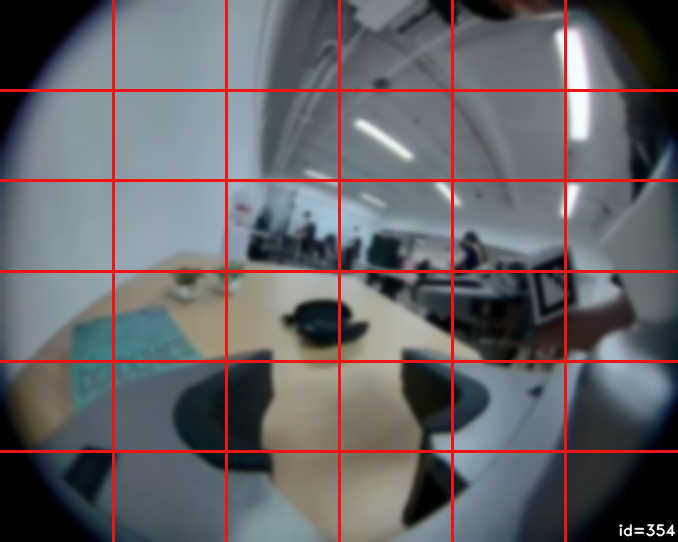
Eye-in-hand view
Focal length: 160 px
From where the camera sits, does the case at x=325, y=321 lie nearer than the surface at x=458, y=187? yes
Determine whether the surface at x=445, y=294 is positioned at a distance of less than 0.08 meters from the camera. no
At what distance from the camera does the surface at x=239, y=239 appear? 1.83 meters
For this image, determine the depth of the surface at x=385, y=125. 2.52 meters
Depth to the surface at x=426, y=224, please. 4.66 meters
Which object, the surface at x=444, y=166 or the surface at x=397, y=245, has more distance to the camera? the surface at x=444, y=166
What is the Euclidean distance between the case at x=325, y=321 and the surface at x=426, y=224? 5.38 meters
